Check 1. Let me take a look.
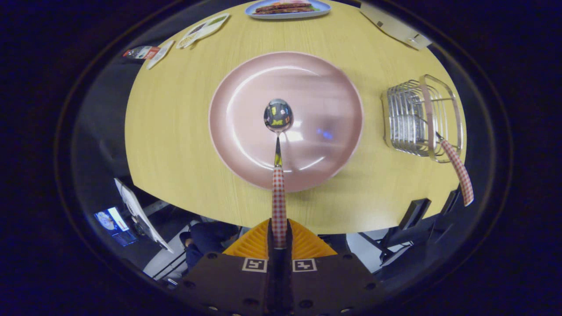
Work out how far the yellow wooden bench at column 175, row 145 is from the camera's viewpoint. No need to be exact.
214 millimeters
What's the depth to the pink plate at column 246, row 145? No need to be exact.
189 millimeters
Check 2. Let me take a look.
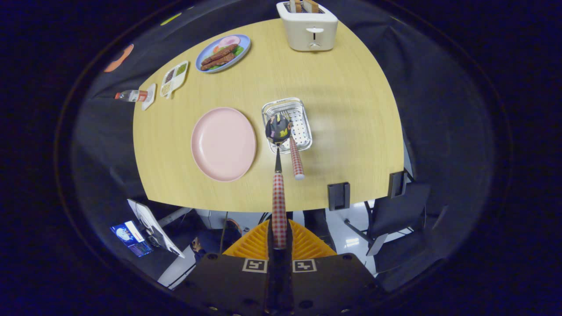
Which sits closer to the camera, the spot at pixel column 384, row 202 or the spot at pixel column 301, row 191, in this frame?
The spot at pixel column 301, row 191
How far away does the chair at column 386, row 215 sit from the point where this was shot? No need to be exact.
592 millimeters
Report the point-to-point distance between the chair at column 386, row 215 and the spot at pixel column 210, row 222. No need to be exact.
1701 millimeters
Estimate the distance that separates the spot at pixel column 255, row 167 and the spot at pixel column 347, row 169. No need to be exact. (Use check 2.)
226 millimeters
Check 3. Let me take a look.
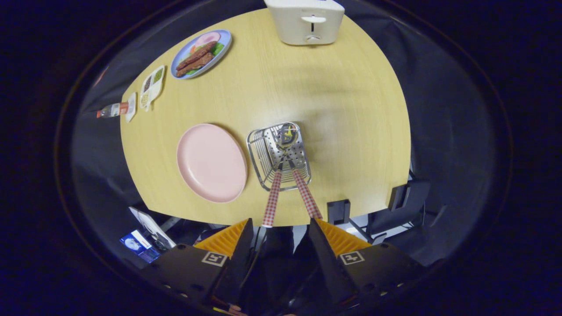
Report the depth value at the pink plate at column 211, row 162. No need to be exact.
306 millimeters
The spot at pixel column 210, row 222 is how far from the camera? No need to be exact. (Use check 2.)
1335 millimeters
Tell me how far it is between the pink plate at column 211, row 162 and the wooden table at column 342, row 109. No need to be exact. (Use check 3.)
317 millimeters
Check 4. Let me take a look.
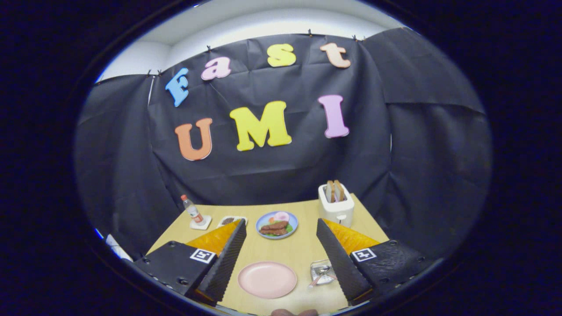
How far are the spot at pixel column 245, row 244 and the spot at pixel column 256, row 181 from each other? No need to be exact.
422 millimeters
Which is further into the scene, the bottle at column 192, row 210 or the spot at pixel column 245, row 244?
The bottle at column 192, row 210
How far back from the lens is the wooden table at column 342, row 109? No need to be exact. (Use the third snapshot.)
244 millimeters
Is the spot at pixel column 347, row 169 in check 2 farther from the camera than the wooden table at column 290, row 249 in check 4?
No
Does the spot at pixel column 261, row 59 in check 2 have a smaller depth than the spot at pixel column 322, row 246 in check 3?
No
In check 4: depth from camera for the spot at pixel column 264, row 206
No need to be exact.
759 millimeters
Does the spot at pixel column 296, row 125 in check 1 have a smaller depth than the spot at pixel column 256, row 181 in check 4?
Yes
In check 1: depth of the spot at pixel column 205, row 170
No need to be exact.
216 millimeters
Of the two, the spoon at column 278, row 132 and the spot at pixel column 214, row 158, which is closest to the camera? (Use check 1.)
The spoon at column 278, row 132
